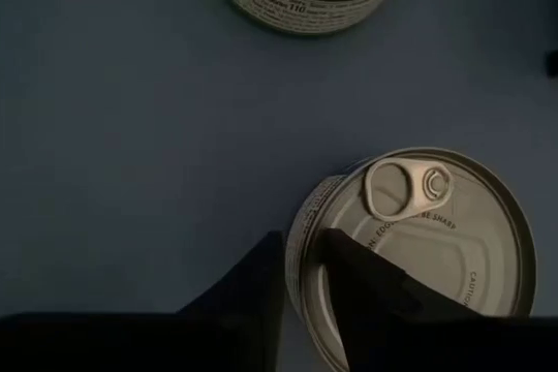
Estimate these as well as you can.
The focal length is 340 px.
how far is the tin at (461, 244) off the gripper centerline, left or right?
Right: 2.1 in.
